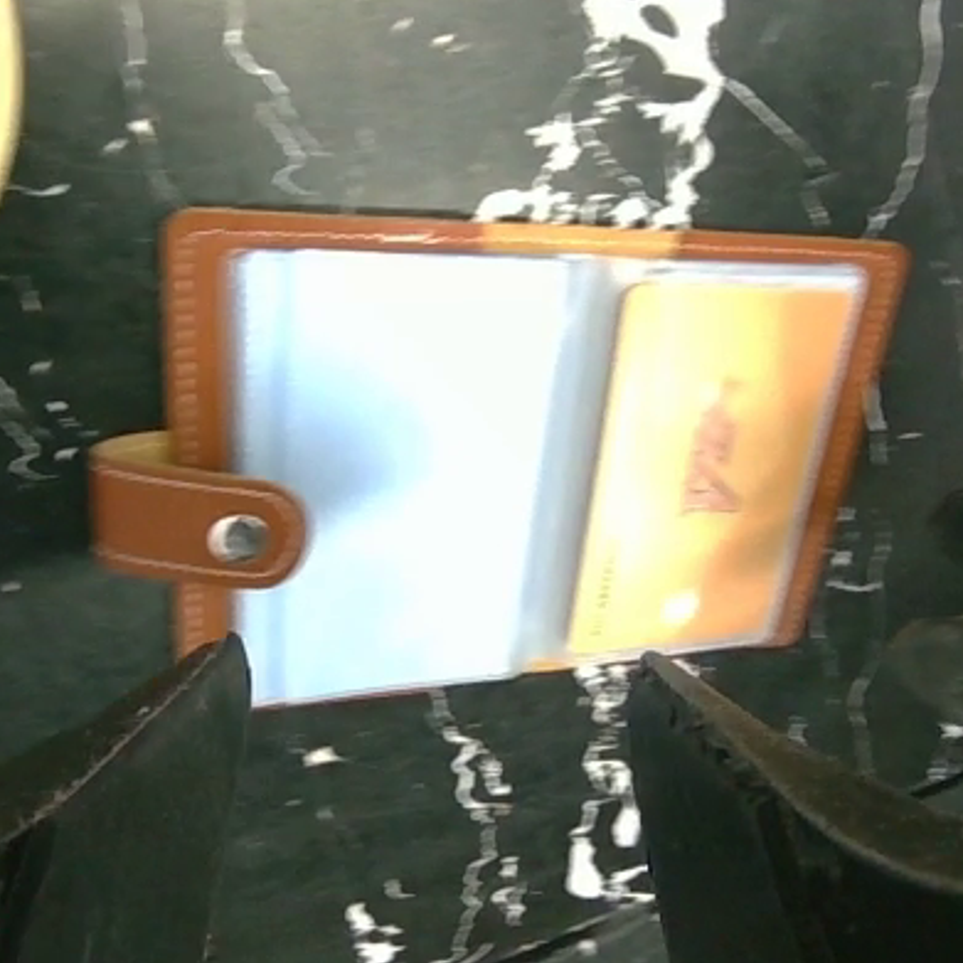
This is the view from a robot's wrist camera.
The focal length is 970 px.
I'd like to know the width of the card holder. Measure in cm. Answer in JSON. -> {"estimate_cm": 10}
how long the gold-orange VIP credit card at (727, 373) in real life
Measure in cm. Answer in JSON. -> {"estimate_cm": 9}
